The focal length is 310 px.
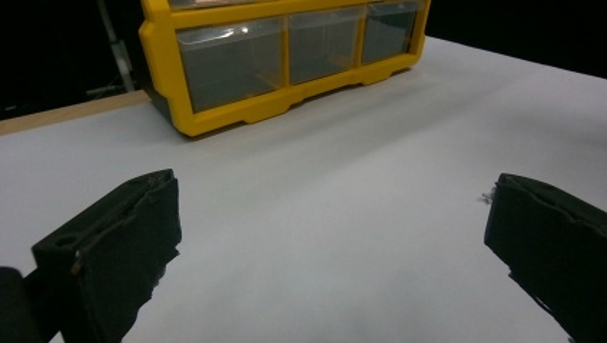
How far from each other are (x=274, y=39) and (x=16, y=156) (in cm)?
28.0

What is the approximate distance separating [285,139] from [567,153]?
0.293 metres

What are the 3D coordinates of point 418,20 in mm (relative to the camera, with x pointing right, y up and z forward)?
(173, 228, 465)

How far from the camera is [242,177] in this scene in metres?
0.279

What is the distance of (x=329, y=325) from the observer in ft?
0.570

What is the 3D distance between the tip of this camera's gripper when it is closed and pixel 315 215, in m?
0.132

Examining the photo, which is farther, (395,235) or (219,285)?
(395,235)

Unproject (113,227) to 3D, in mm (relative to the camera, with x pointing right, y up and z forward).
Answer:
(-40, -12, 65)

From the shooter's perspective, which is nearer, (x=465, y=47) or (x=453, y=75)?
(x=453, y=75)

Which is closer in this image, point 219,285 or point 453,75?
point 219,285

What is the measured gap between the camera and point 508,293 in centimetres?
19.0

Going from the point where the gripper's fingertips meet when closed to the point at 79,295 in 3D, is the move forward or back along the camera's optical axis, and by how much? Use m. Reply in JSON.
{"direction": "back", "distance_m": 0.056}

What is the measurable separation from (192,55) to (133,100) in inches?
6.38

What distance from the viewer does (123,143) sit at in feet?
1.055

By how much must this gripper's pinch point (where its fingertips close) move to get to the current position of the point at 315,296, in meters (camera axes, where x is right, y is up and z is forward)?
(-0.002, -0.068, 0.074)

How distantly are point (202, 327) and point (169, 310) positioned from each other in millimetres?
24

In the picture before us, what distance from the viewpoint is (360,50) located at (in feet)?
1.379

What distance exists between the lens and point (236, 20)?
29.0 centimetres

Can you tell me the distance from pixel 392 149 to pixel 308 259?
0.163 meters

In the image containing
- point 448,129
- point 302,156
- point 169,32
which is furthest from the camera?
point 448,129

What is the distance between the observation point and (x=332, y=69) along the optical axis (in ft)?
1.351

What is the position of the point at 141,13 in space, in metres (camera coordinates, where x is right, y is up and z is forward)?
(-0.138, 0.134, 0.261)

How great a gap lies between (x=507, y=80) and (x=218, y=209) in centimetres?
48.2

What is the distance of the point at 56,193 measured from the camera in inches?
10.17

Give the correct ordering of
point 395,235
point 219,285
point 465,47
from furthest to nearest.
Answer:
point 465,47 > point 395,235 > point 219,285

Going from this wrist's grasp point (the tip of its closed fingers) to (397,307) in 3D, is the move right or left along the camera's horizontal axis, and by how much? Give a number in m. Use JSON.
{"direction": "right", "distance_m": 0.046}

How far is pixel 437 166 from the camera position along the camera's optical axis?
0.296 meters
